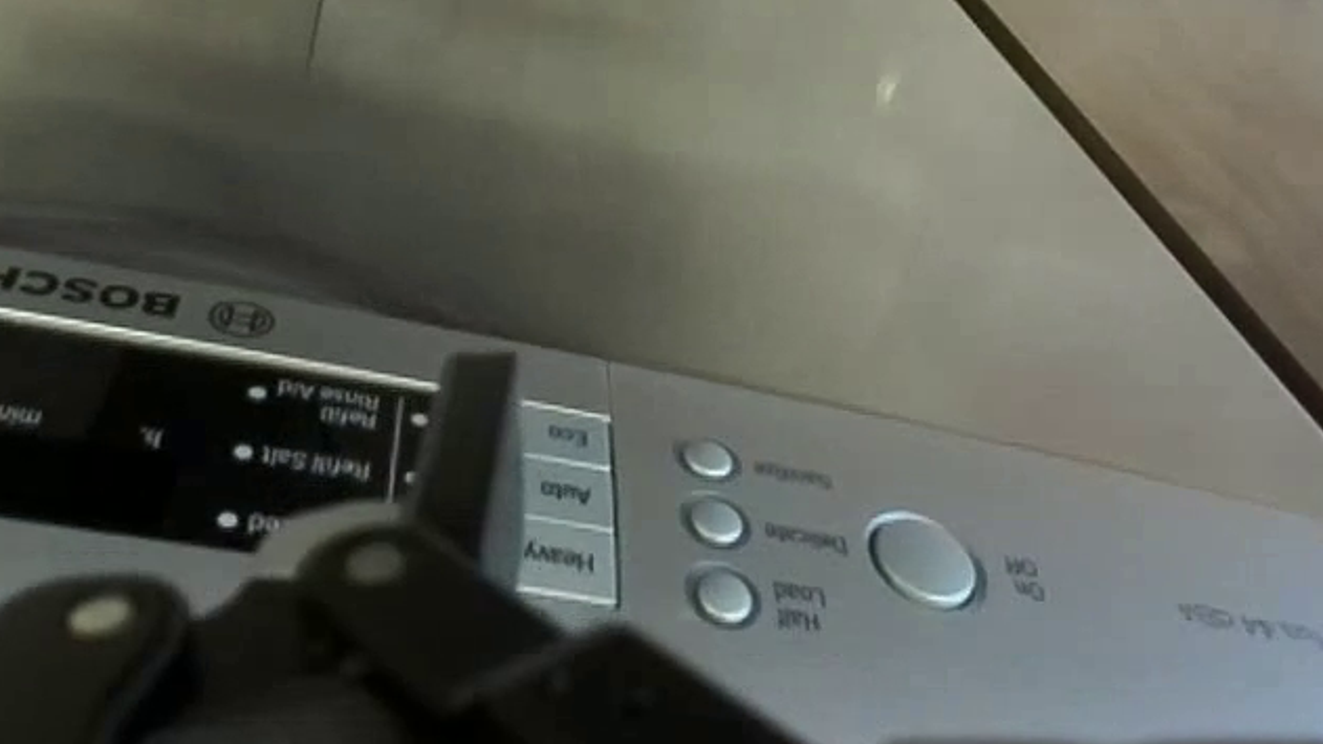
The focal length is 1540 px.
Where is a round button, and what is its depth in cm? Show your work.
Location: (925, 564)
Opposite edges: (882, 521), (965, 604)
Size in pixels = sqrt((965 - 882)^2 + (604 - 521)^2) = 117 px
Physical size: about 2.1 cm
Distance = focal length * physical size / size in pixels = 1540 * 2.1 / 117 = 27.6 cm
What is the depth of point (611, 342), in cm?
34.9
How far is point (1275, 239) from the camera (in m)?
0.543
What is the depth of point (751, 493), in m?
0.285
